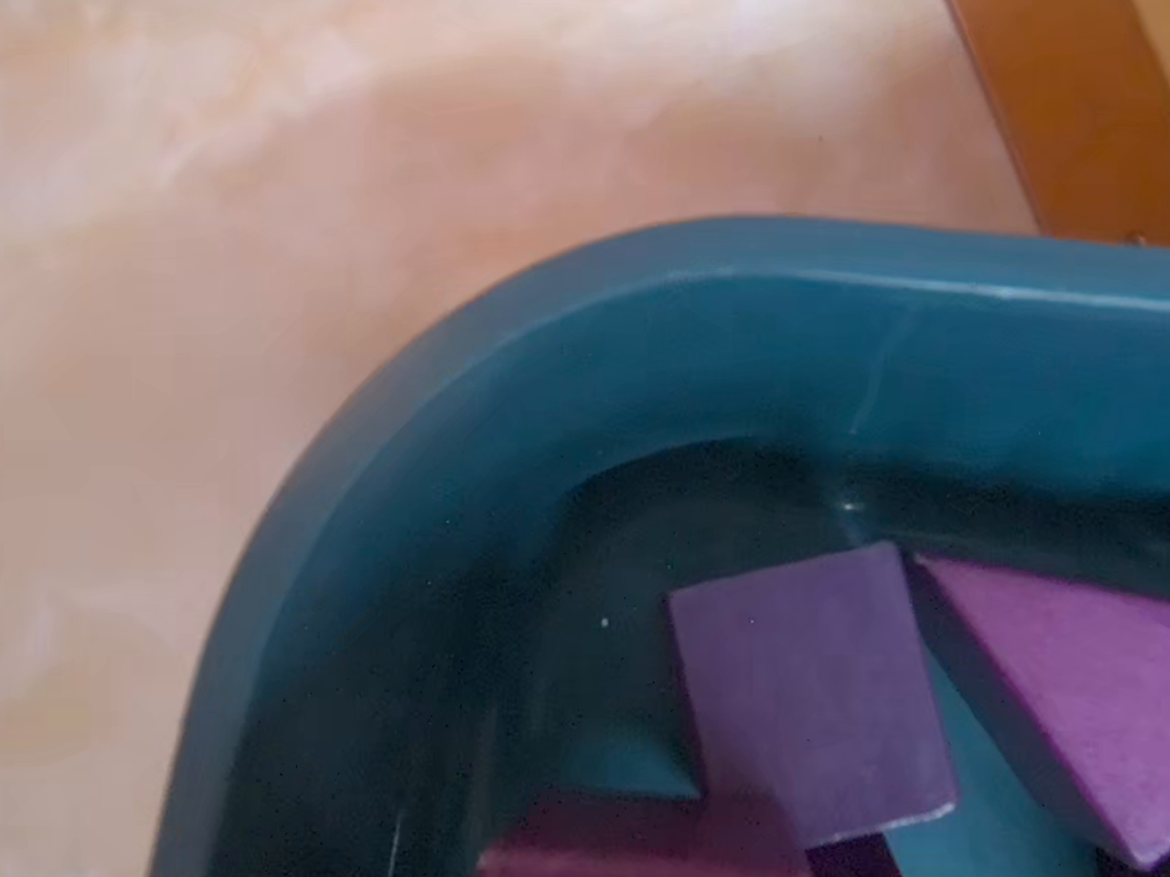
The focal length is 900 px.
With the gripper fingers opening to 1.2 cm, is the purple brick at (802, 644) narrow enough to fit between them?
A. No B. Yes
=> A. No
Should the purple brick at (802, 644) go left or right if it is to be horizontally centred in this photo?
A. right B. left
=> B. left
